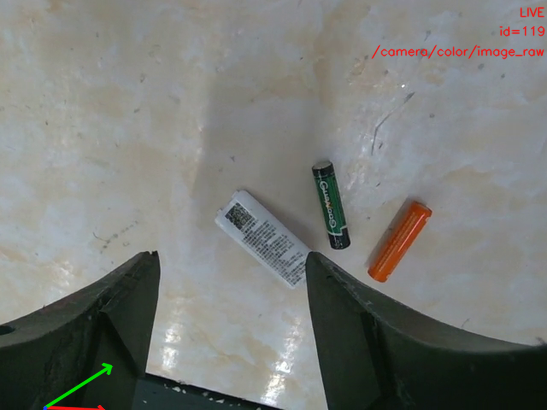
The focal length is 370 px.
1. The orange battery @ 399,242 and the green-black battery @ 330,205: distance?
about 3.9 cm
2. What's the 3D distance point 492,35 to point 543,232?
about 9.7 cm
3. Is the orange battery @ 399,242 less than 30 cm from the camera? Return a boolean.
true
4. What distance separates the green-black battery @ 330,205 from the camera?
about 17.6 cm
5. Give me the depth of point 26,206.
about 19.1 cm
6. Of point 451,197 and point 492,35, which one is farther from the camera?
point 451,197
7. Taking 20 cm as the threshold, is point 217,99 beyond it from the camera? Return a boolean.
false
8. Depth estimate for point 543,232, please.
about 18.8 cm
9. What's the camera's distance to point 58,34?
about 15.8 cm
